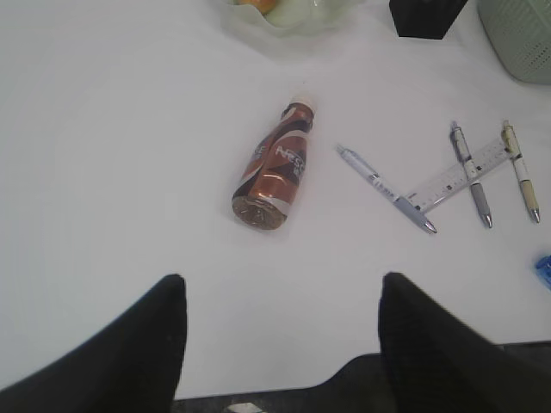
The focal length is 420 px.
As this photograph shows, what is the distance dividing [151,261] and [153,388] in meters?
0.330

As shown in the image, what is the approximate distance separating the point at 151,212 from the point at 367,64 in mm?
355

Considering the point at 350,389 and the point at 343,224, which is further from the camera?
the point at 343,224

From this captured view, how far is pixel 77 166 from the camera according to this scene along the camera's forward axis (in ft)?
1.445

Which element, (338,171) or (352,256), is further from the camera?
(338,171)

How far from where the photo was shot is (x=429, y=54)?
615 millimetres

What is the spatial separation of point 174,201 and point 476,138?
1.290 ft

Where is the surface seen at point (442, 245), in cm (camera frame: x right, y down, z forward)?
(18.6, 5.9, 47.4)

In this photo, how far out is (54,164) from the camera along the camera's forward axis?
0.437m

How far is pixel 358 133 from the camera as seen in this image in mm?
526

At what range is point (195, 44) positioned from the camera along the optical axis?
546 mm

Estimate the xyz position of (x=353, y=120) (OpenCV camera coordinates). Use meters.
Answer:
(0.098, -0.091, 0.535)

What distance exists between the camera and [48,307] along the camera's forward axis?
37.5 cm

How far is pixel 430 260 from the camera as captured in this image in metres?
0.463

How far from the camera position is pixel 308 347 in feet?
1.309

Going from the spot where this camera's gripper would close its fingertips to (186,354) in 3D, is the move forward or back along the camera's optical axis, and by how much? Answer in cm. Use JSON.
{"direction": "forward", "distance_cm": 25.7}

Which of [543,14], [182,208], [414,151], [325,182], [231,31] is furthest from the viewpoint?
[543,14]

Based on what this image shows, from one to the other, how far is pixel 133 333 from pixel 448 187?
48.0cm

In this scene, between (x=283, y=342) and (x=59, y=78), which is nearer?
(x=283, y=342)

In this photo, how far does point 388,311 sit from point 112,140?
416 mm

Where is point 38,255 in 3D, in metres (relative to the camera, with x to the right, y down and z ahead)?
(-0.219, 0.059, 0.393)

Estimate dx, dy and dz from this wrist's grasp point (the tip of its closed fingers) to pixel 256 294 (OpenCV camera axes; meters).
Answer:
(-0.021, 0.068, 0.292)

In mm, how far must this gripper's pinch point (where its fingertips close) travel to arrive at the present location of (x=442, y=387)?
50

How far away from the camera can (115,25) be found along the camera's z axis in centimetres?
53.7

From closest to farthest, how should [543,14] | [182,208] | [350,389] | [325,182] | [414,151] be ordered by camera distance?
[350,389], [182,208], [325,182], [414,151], [543,14]

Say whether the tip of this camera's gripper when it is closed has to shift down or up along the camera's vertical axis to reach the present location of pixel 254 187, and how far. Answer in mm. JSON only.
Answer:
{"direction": "up", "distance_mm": 37}

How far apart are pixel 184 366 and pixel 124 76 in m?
0.333
